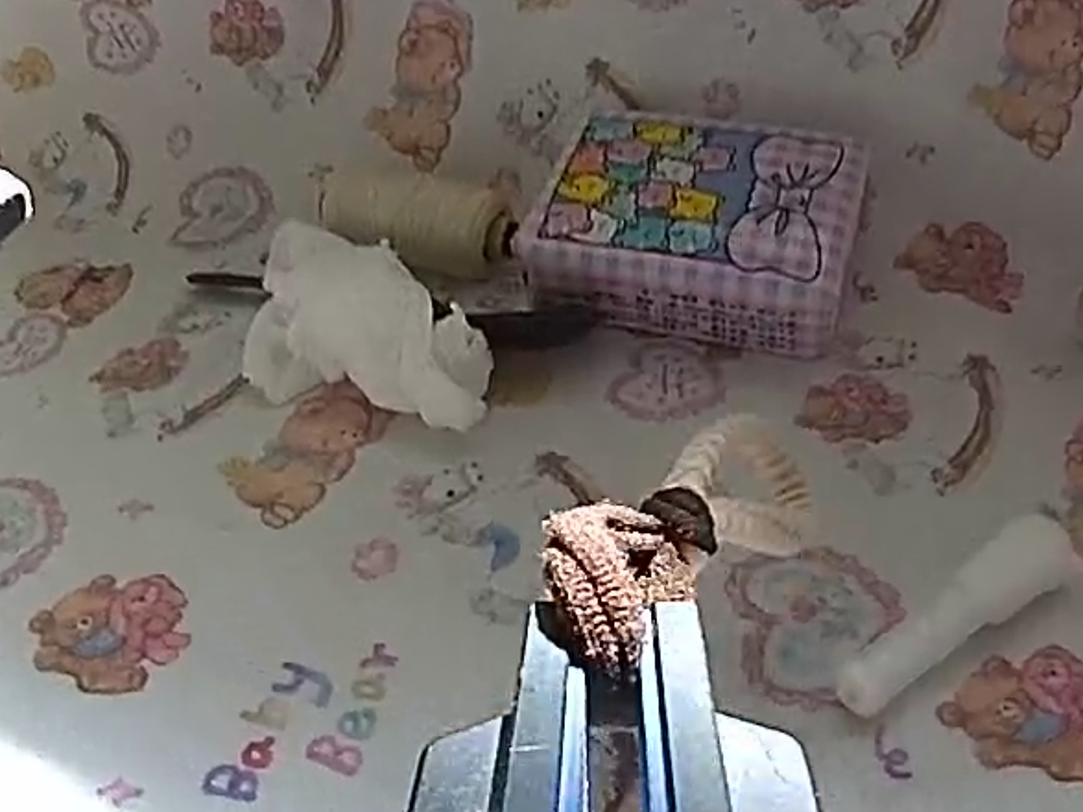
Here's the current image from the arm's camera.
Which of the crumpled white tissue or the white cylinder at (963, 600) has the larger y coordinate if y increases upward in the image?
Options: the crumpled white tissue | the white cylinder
the crumpled white tissue
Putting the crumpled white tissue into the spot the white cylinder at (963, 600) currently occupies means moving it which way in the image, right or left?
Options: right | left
right
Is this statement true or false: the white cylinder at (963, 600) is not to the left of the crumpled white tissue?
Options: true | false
true
